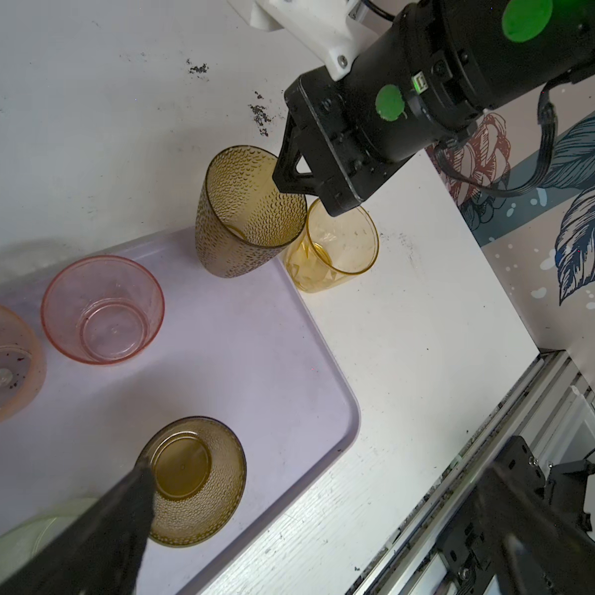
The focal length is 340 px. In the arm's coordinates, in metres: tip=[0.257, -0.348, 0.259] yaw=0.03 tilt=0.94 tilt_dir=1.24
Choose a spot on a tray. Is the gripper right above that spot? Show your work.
Tray: at (236, 362)
Going straight down, the gripper lands at: (192, 454)
Gap right in the picture ≈ 0.032 m
Gap up in the picture ≈ 0.078 m
Picture right, in the arm's axes = (cos(yaw), sin(yaw)) = (cos(0.03), sin(0.03)) = (1.000, 0.030)
Picture up, in the arm's axes = (-sin(yaw), cos(yaw)) = (-0.030, 1.000)
Move = gap right * picture right + gap up * picture up = 0.032 * (1.000, 0.030) + 0.078 * (-0.030, 1.000) = (0.030, 0.079) m
Target = tip + move = (0.257, -0.348) + (0.030, 0.079) = (0.287, -0.269) m
Distance to move = sqrt(0.030^2 + 0.079^2) = 0.085 m
Lined up (within 0.02 m)? 0.085 >= 0.02, so no
